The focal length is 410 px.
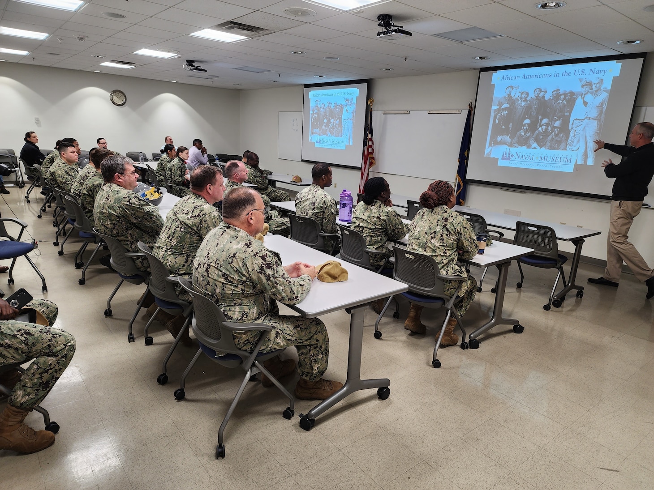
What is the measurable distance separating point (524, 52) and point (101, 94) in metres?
10.7

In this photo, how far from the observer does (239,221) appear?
2.16 meters

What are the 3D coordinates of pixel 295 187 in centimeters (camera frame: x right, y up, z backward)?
(-87, 158, -1138)

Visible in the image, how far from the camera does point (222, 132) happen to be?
538 inches

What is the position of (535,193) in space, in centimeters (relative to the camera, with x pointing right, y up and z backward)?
(331, 82, -653)

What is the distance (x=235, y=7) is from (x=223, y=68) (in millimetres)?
4679

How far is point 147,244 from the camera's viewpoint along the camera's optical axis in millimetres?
3555

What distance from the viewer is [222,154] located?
12883 millimetres

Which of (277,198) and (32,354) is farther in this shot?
(277,198)

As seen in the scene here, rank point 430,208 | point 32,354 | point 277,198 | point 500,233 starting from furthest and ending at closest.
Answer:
point 277,198
point 500,233
point 430,208
point 32,354

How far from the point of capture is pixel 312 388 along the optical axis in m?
2.59

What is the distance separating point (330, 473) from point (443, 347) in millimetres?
1669

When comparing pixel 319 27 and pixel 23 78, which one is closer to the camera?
pixel 319 27

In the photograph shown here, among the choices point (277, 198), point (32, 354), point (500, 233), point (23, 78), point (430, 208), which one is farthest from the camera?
point (23, 78)

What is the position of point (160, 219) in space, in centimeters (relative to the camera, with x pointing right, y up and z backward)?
(-142, 22, -351)

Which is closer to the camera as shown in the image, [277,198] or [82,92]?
[277,198]

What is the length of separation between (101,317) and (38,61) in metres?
8.92

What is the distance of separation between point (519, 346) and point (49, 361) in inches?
131

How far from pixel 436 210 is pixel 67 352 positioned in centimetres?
259

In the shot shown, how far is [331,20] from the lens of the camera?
447 cm

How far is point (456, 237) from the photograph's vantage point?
3.14m

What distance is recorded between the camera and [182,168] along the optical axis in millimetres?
7266

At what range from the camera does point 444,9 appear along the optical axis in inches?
154
